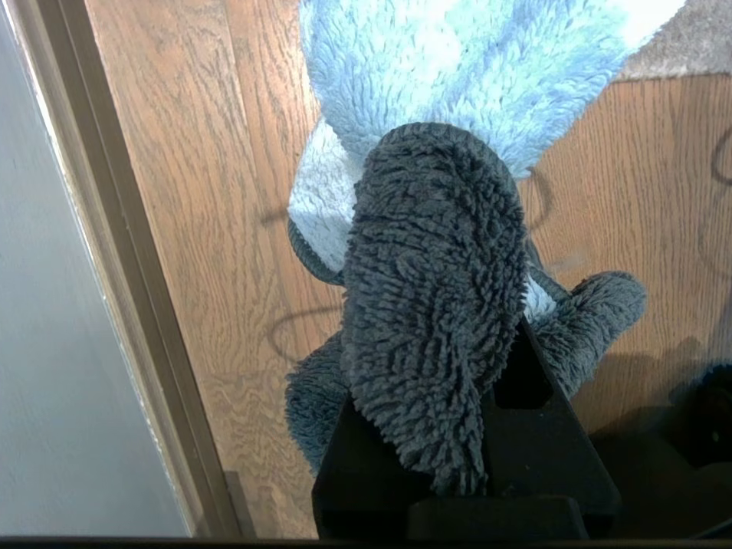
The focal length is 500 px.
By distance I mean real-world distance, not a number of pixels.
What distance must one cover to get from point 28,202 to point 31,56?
108 mm

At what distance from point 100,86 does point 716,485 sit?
582mm

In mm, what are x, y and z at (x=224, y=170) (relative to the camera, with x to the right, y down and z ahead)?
(-131, -96, 477)

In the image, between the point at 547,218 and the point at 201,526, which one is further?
the point at 201,526

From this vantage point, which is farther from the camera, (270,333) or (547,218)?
(270,333)

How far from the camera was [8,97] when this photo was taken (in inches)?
14.40

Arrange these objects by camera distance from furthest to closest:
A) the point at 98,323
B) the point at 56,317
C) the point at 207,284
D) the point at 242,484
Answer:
the point at 242,484 > the point at 207,284 > the point at 98,323 > the point at 56,317

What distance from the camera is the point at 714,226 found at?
0.459 m

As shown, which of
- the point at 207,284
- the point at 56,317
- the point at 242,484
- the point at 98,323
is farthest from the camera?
the point at 242,484

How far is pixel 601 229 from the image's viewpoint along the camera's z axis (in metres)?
0.471

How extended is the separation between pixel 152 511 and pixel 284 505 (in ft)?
0.592

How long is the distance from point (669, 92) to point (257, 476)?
1.981 ft

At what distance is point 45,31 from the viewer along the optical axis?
38.9 centimetres

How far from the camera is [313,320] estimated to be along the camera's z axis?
1.755ft

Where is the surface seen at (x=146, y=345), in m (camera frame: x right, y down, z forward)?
(-0.209, 0.068, 0.490)

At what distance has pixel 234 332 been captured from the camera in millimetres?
547

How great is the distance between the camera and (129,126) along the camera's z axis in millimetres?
467

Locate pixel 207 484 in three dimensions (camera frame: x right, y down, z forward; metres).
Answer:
(-0.183, 0.244, 0.584)

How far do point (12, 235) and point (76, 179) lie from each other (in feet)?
0.246

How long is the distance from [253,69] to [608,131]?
317mm

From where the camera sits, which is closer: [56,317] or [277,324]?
[56,317]

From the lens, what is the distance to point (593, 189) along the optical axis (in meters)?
0.456

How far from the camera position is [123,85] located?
453 mm
